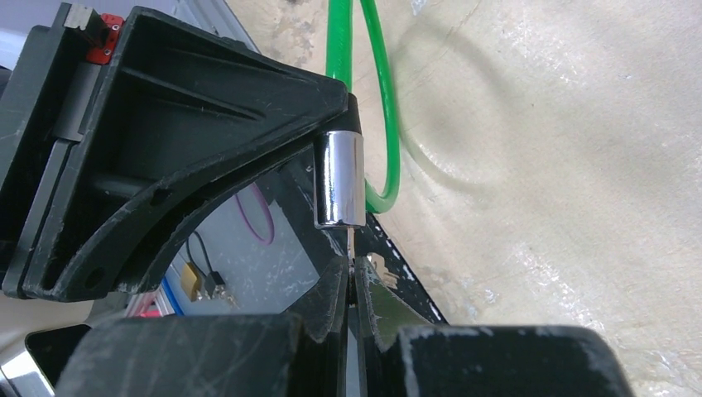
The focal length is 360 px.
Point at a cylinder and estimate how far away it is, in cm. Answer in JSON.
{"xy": [339, 185], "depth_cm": 14.1}
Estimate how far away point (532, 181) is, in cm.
29.0
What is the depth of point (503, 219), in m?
0.307
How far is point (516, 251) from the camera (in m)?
0.302
